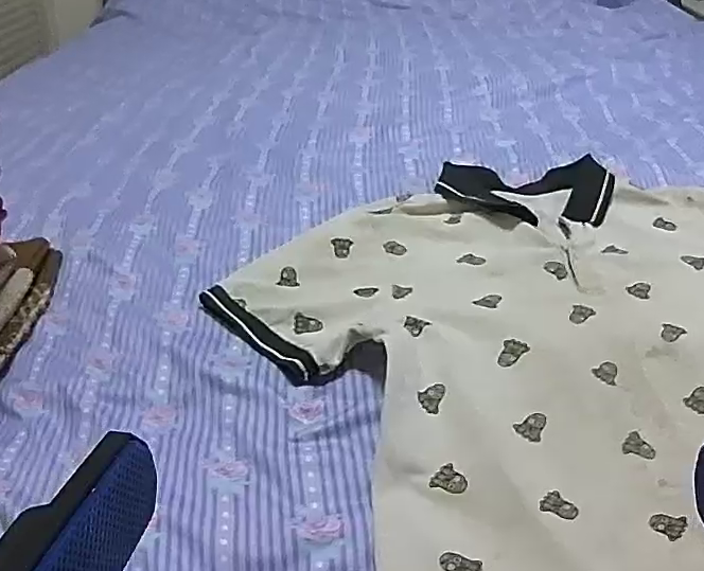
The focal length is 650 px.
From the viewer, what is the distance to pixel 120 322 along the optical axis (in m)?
0.483

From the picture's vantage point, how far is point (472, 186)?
567 millimetres

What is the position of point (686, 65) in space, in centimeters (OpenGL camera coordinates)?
(54.3, 36.0, -92.4)

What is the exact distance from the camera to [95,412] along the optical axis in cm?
41.4

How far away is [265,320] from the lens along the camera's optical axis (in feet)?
1.552

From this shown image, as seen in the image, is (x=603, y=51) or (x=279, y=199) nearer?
(x=279, y=199)

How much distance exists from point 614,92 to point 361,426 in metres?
0.630

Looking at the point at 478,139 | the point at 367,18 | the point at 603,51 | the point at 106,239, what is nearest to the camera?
the point at 106,239

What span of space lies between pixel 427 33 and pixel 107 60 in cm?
62.6

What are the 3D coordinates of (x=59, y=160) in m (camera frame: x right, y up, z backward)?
(-0.367, 0.150, -0.746)

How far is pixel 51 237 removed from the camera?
22.86 inches

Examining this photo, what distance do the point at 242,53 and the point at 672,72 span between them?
28.38 inches

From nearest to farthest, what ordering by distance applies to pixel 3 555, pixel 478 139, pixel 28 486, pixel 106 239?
pixel 3 555 → pixel 28 486 → pixel 106 239 → pixel 478 139

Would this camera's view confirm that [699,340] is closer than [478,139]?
Yes

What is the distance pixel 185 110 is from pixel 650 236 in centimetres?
61.4

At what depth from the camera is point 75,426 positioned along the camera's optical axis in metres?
0.405

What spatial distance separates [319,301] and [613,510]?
0.841ft

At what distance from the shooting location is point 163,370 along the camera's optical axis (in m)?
0.444

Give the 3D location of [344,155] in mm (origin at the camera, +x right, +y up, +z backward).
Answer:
(-9, 135, -672)

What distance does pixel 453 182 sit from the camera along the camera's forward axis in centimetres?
56.7

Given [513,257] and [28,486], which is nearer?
[28,486]

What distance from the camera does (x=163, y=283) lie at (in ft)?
1.691

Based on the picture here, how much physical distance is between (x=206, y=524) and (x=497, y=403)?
188 millimetres
